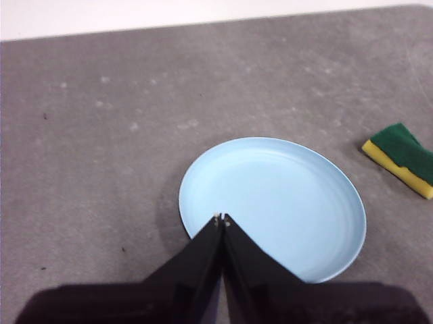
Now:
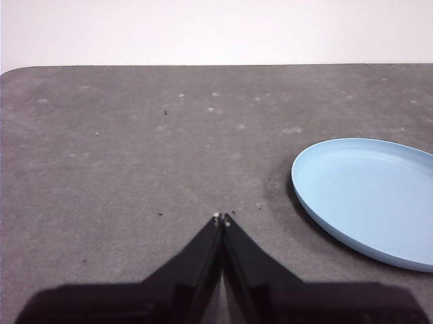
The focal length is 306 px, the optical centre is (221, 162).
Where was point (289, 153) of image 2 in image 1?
[184, 157]
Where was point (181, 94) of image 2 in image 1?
[64, 84]
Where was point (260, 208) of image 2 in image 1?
[151, 237]
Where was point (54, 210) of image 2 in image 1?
out of view
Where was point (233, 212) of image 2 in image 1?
[123, 248]
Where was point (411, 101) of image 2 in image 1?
[305, 69]
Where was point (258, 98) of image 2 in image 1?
[153, 81]
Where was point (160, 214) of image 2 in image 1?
[43, 269]
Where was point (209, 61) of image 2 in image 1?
[96, 27]
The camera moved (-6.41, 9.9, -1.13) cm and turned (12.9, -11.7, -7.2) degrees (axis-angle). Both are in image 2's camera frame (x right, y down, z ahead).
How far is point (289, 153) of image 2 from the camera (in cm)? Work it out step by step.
Same point in image 1: (184, 157)
Lens distortion: small
Corrected for the turn = (184, 157) rotated by (-12.9, 11.7, 7.2) degrees = (243, 226)
Parallax in y = 226 − 153 = 73 px
Pixels from centre = 226 − 162 = 64 px
Depth = (focal length × move down − pixels from centre × move ahead) ÷ parallax = (306 × 9.9 − 64 × (-1.13)) ÷ 73 = (3029.4 − (-72.32)) ÷ 73 = 3101.72 ÷ 73 = 42.5 cm
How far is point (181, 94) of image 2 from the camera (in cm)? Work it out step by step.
Same point in image 1: (64, 84)
Lens distortion: small
Corrected for the turn = (64, 84) rotated by (-12.9, 11.7, 7.2) degrees = (146, 144)
Parallax in y = 144 − 94 = 50 px
Pixels from centre = 144 − 162 = -18 px
Depth = (focal length × move down − pixels from centre × move ahead) ÷ parallax = (306 × 9.9 − (-18) × (-1.13)) ÷ 50 = (3029.4 − 20.34) ÷ 50 = 3009.06 ÷ 50 = 60.2 cm
